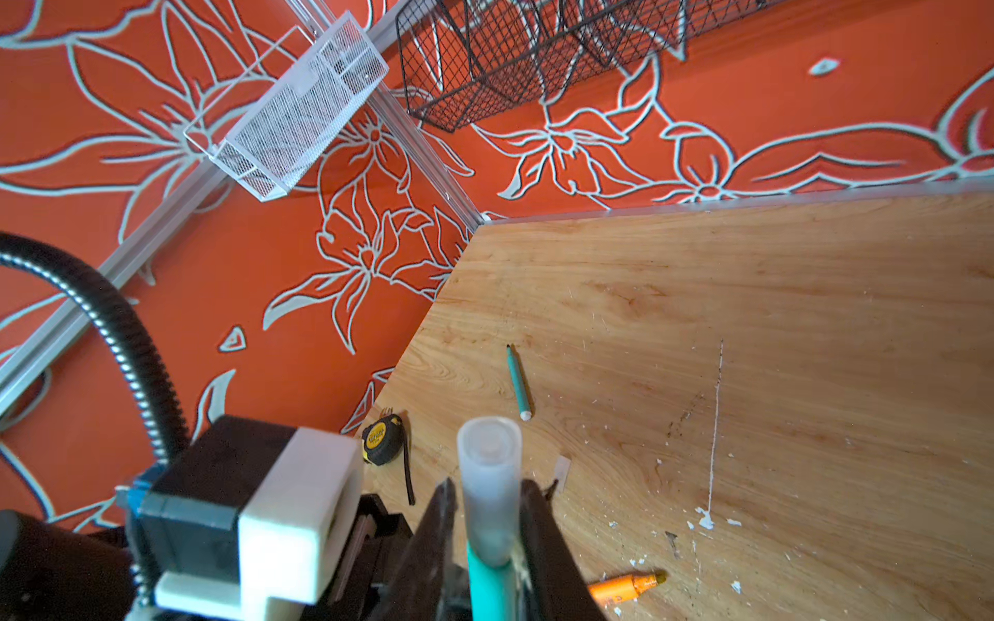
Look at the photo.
toward the teal pen near x=512, y=358, the camera-relative depth direction for the pen cap near x=488, y=436: farther
Vertical direction in the photo, the pen cap near x=488, y=436 to the orange pen near x=619, y=589: down.
In image coordinates, the orange pen near x=619, y=589 lies on the following side of the gripper: right.
Distance to the camera of the orange pen near x=619, y=589, compared with the teal pen near x=512, y=358: closer.
From the camera's view, the teal pen near x=512, y=358 is located, with respect to the hand, on the right.
The answer for where the orange pen near x=619, y=589 is vertically in the image relative to the teal pen near x=512, y=358 is down.
